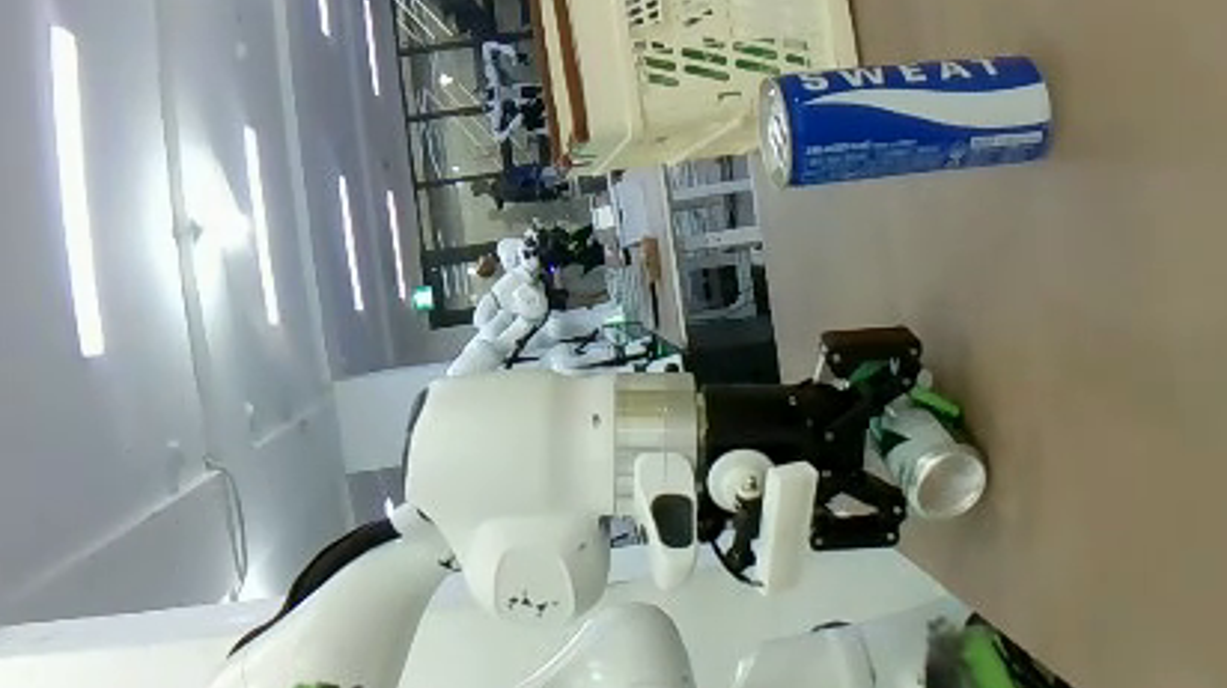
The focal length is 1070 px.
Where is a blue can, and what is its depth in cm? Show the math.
Position in the image: (900, 123)
Endpoints: (901, 65), (912, 175)
Apparent size = √((912 - 901)² + (175 - 65)²) = 111 px
Physical size ≈ 5.1 cm
Depth = focal length · physical size / apparent size = 1070 · 5.1 / 111 = 49.2 cm
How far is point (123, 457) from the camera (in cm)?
315.7
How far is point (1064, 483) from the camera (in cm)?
51.8
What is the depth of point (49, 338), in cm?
274.2
